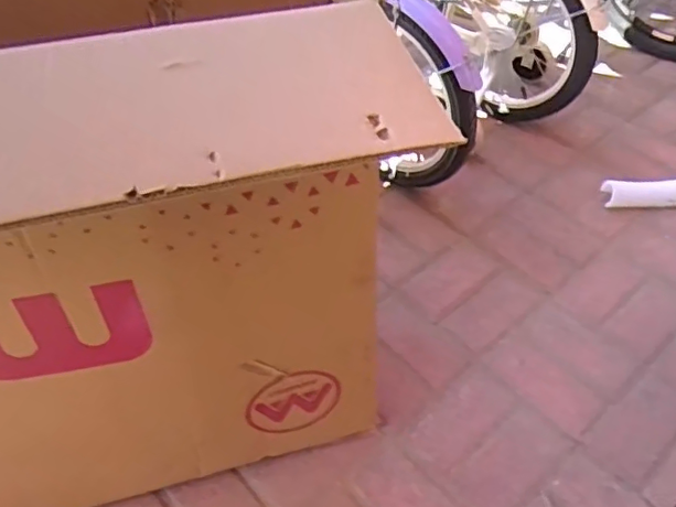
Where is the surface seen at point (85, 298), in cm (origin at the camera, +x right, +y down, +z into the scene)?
(-22.7, 4.0, 57.9)

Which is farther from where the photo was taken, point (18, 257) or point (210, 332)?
point (210, 332)

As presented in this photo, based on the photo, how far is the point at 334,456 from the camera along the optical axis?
898 mm

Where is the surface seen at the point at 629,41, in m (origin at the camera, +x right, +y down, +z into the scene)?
(0.742, -0.542, 1.575)

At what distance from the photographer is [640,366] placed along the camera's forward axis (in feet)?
3.269

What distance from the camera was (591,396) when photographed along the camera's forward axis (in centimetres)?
96.8

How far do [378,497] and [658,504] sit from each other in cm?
39.1

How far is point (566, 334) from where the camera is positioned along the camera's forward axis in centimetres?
103.7

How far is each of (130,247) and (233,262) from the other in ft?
0.319

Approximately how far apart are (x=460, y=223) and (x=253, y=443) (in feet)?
1.940

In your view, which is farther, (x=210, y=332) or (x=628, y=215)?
(x=628, y=215)

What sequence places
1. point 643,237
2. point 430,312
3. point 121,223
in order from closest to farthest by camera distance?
point 121,223, point 430,312, point 643,237

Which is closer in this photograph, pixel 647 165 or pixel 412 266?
pixel 412 266

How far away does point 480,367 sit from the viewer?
3.295ft

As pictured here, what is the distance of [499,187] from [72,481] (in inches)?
35.27

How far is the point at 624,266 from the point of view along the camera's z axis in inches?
44.49

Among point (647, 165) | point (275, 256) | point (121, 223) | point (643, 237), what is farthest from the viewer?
point (647, 165)

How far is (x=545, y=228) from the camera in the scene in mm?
1194

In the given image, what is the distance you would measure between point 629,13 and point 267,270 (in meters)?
1.358

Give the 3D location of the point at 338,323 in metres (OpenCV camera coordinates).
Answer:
(0.000, 0.081, 0.731)

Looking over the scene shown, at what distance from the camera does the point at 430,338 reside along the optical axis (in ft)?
3.366

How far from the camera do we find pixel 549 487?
2.887 feet

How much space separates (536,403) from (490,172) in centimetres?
50.2
